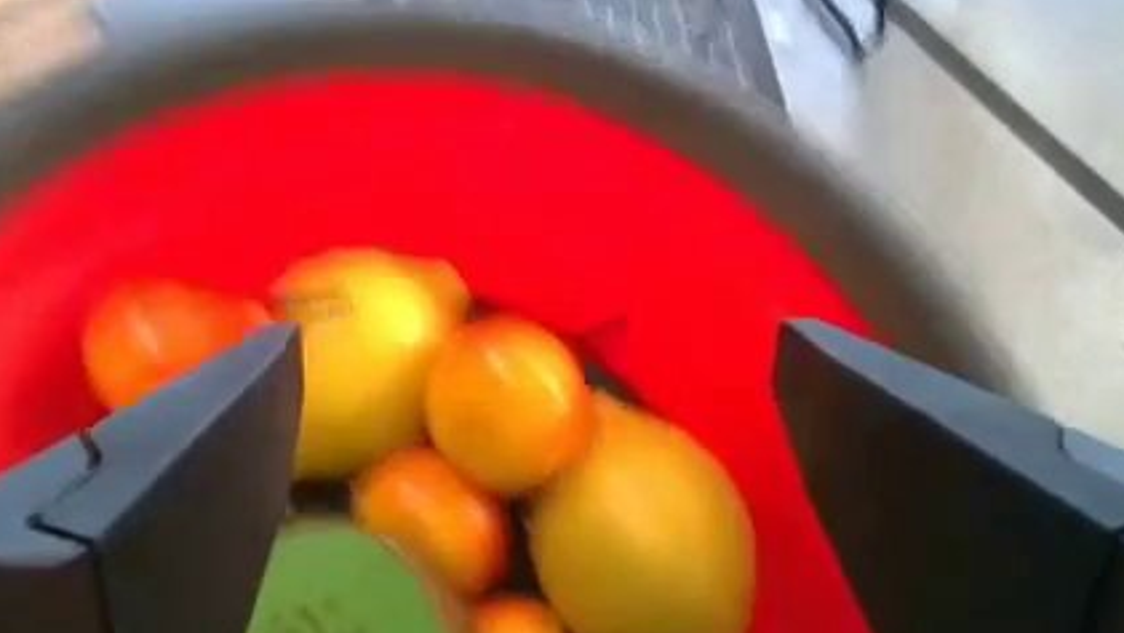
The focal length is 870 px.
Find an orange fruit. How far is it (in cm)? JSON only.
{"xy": [505, 388], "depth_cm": 15.7}
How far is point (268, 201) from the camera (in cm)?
17.5
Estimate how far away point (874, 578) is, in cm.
8.6
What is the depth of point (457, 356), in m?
0.164
